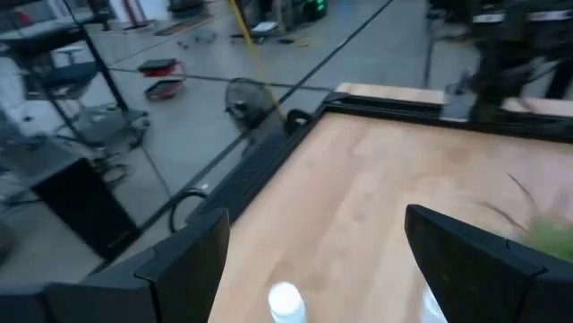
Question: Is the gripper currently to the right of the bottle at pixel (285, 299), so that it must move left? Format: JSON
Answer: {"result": true}

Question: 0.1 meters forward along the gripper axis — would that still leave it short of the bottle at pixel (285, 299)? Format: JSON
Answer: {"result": true}

